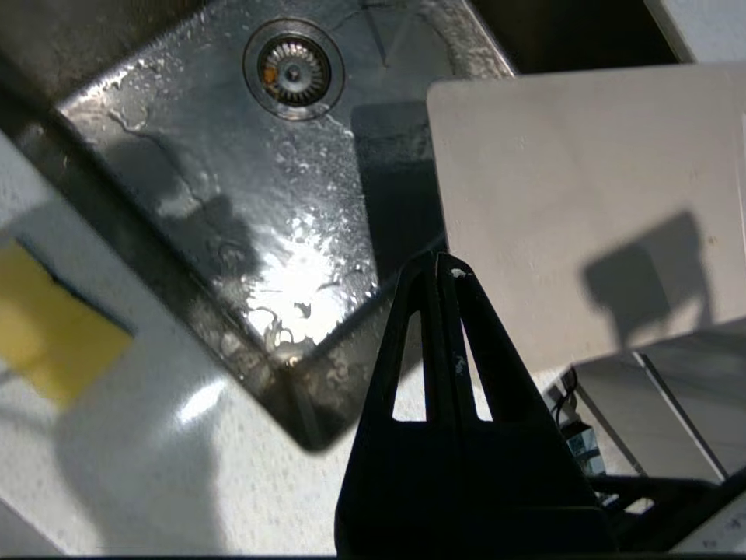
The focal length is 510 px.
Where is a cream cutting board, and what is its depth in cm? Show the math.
Position in the image: (597, 203)
Edges: (598, 72), (624, 349)
Size in the image = √((624 − 598)² + (349 − 72)²) = 278 px
Real size ≈ 25.6 cm
Distance from the camera = focal length × real size ÷ size in the image = 510 × 25.6 ÷ 278 = 47.0 cm
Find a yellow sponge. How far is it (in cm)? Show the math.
Position in the image: (30, 323)
Edges: (3, 361), (65, 287)
Size in the image = √((65 − 3)² + (361 − 287)²) = 97 px
Real size ≈ 5.7 cm
Distance from the camera = focal length × real size ÷ size in the image = 510 × 5.7 ÷ 97 = 30.0 cm
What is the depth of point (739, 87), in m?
0.517
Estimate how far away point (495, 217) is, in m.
0.423
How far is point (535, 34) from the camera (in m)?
0.599
